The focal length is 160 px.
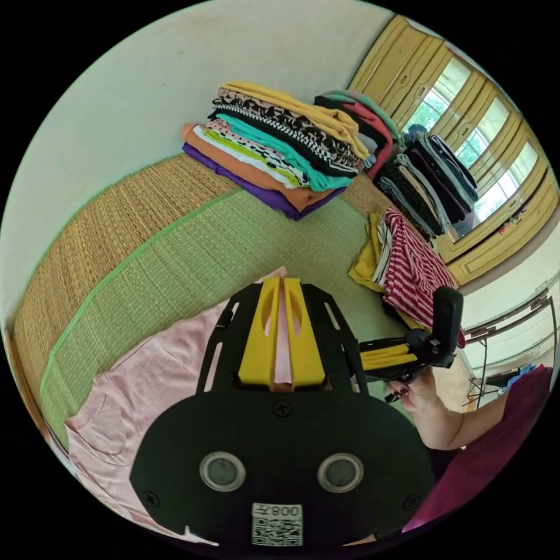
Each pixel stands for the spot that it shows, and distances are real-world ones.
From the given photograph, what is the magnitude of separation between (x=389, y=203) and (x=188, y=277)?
958 millimetres

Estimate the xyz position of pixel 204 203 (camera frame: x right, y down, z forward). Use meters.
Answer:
(-0.197, -0.201, 0.349)

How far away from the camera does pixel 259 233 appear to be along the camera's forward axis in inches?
14.37

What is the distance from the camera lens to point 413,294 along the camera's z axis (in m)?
0.322

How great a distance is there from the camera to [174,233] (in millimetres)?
297

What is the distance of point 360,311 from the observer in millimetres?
363

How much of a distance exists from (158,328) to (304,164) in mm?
429

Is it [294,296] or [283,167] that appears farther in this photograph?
[283,167]

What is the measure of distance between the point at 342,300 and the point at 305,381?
12.72 inches

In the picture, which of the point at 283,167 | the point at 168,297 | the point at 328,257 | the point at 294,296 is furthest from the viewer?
the point at 328,257

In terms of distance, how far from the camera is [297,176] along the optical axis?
1.026 ft

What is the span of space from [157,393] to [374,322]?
18.48 inches

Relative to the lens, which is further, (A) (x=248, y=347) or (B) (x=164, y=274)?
(B) (x=164, y=274)

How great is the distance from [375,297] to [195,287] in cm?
42.6

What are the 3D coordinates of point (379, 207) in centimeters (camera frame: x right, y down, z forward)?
(43.8, -35.3, 62.6)

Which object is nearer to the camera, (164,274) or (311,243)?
(164,274)

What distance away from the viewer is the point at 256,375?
6.2cm

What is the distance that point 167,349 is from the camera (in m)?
0.210

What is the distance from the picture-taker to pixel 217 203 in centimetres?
36.1

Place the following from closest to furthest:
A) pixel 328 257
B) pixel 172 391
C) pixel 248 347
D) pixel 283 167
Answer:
pixel 248 347 → pixel 172 391 → pixel 283 167 → pixel 328 257

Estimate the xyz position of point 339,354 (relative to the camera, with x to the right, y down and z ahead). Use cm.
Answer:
(2.6, 3.2, 7.0)

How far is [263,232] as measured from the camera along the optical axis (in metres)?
0.369

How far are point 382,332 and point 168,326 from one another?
465 millimetres
